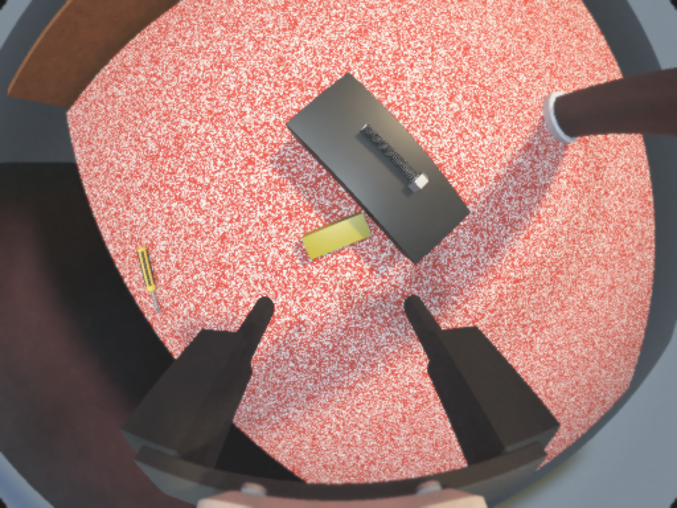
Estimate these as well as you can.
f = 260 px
Q: How far apart sideways are the gripper tips and the box seen at [377, 171], and in what direction? A rough figure will do.
A: Right 38 millimetres.
Q: gripper to the point at [180, 54]: go left or go right?
A: Left.
Q: Is the bolt seen at [413, 176] less than 340 millimetres from the gripper's fingertips?
A: Yes.
Q: how far the block seen at [336, 234] from gripper fingers
A rough figure will do.
A: 150 millimetres.
Q: What's the hand-relative offset to the point at [183, 159]? A rough figure will do.
A: Left 210 millimetres / up 118 millimetres / forward 178 millimetres.
Q: Seen from my wrist camera, is the box seen at [377, 171] above or below my line, and how far? A rough figure will do.
A: Up 84 millimetres.
Q: How far must the end effector travel sideways and vertically to aim directly at the point at [352, 204]? A rough figure will do.
A: Right 17 millimetres / up 47 millimetres.
